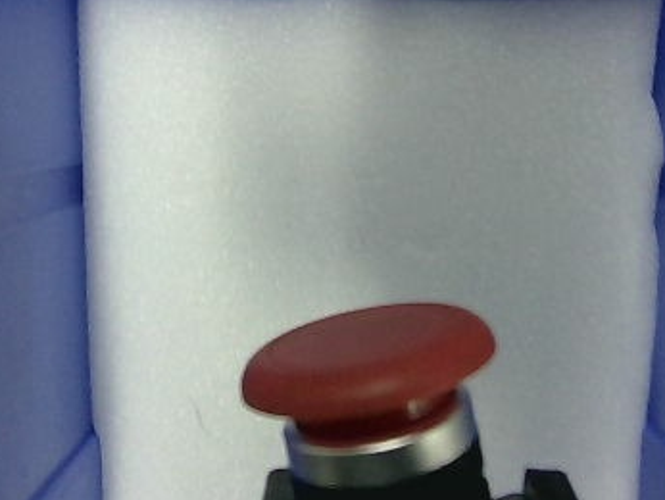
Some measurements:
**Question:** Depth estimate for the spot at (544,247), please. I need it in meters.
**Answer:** 0.269 meters or so.

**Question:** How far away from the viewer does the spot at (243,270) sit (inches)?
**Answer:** Approximately 10.7 inches.

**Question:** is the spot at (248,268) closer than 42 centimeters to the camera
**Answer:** yep

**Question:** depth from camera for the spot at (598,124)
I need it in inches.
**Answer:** Its depth is about 10.3 inches.

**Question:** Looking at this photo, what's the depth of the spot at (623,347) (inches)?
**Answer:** Approximately 10.8 inches.

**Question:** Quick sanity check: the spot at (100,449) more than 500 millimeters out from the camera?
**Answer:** nope

